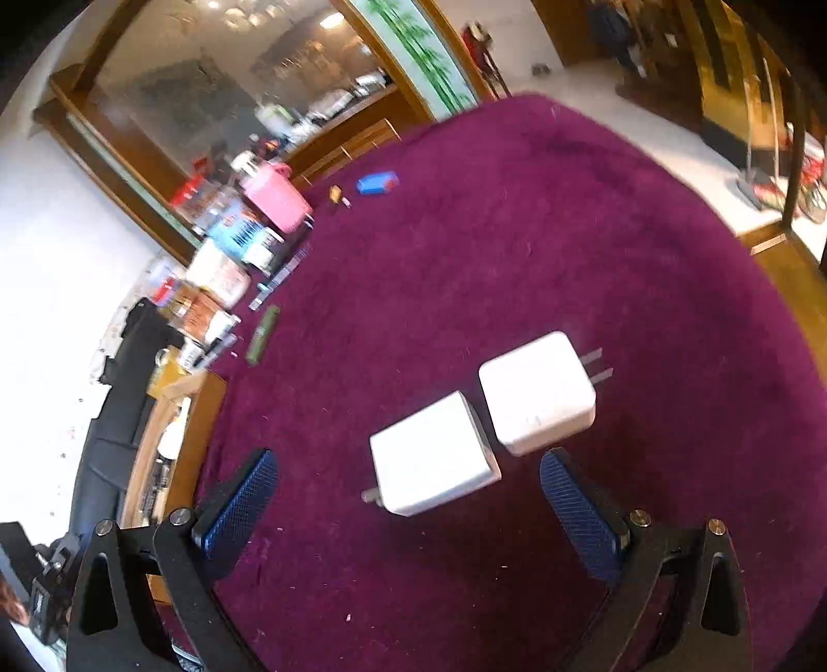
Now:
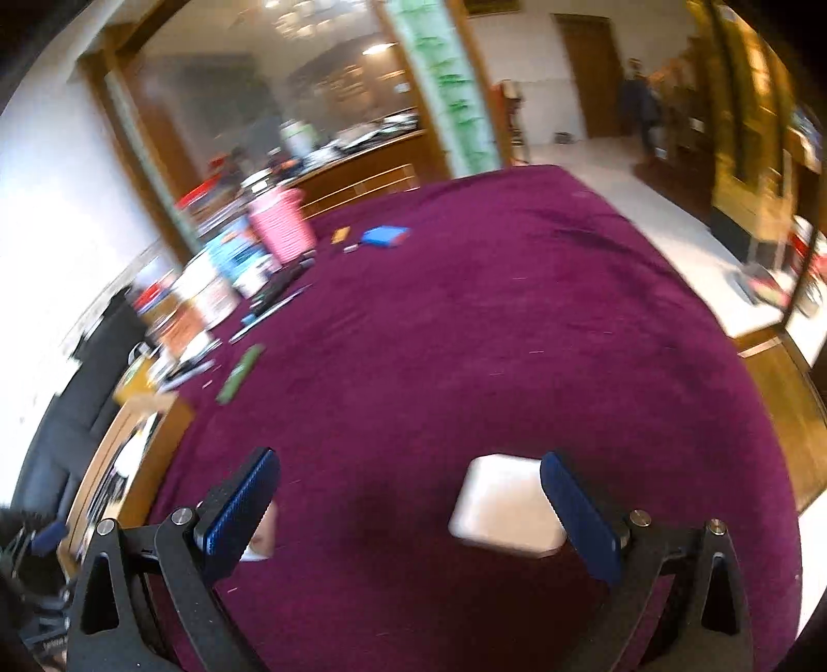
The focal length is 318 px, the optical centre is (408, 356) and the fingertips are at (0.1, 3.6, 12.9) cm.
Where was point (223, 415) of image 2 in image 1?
[253, 377]
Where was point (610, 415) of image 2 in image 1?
[612, 298]
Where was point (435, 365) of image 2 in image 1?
[437, 280]
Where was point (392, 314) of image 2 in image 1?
[391, 247]
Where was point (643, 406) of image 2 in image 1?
[641, 284]
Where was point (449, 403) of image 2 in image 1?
[454, 311]
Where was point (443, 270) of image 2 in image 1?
[434, 201]
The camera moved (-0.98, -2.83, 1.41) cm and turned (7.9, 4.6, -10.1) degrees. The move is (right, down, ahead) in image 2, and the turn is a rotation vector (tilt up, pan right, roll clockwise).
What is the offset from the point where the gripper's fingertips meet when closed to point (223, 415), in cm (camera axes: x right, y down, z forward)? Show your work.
In image 1: (253, 377)
Lens distortion: too large to triangulate
Depth by eye ≈ 29.5 cm
Right of the camera ≈ -19.8 cm
Down from the camera ≈ 6.4 cm
Offset = (right, down, depth) - fingertips = (-19.8, 6.4, 29.5) - (0.1, 3.6, 12.9) = (-19.9, 2.8, 16.6) cm
Between the fingers? no
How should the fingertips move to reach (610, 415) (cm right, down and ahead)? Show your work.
In image 1: (612, 298)
Lens distortion: too large to triangulate
Depth by eye ≈ 16.2 cm
Right of the camera ≈ 12.2 cm
Down from the camera ≈ 3.6 cm
Offset = (right, down, depth) - fingertips = (12.2, 3.6, 16.2) - (0.1, 3.6, 12.9) = (12.1, 0.0, 3.3) cm
Between the fingers? no
